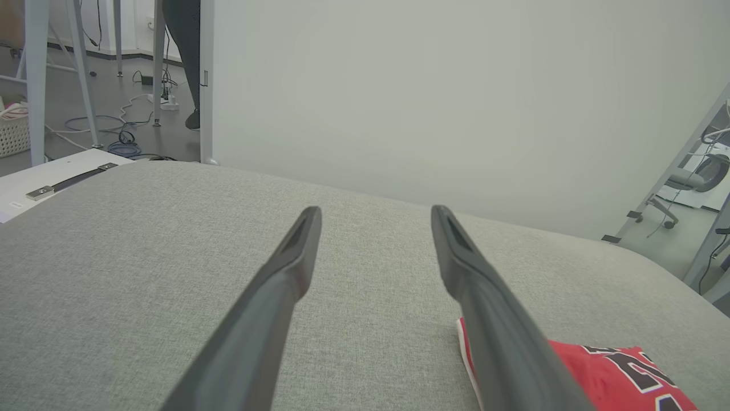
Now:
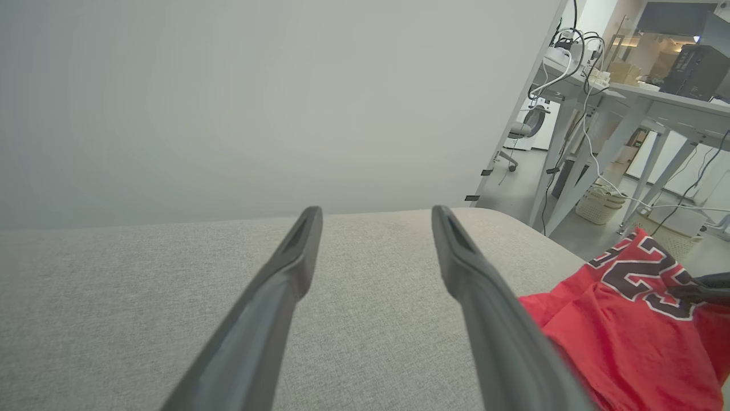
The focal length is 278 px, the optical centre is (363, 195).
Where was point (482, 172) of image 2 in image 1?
[629, 213]
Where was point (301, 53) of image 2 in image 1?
[467, 81]
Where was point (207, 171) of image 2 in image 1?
[373, 165]
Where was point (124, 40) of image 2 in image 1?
[347, 65]
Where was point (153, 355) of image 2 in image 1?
[371, 260]
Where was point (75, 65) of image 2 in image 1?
[314, 80]
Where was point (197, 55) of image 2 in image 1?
[390, 78]
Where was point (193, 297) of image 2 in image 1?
[387, 237]
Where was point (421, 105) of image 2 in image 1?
[571, 134]
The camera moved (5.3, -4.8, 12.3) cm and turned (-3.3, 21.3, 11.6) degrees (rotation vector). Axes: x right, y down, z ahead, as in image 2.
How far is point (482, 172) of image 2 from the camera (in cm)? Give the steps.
Same point in image 1: (629, 213)
Lens distortion: too large to triangulate
Estimated depth: about 86.7 cm
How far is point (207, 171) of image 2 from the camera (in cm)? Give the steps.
Same point in image 1: (373, 165)
Lens distortion: small
Without the rotation = (373, 165) rotated by (3.3, -21.3, -11.6) degrees = (258, 156)
Disparity in x = 258 - 207 = 51 px
Pixels from centre = 258 - 363 = -105 px
Depth = (focal length * move right - pixels from centre * move ahead) / disparity = (278 * 5.3 - (-105) * 12.3) / 51 = (1473.4 - (-1291.5)) / 51 = 2764.9 / 51 = 54.2 cm
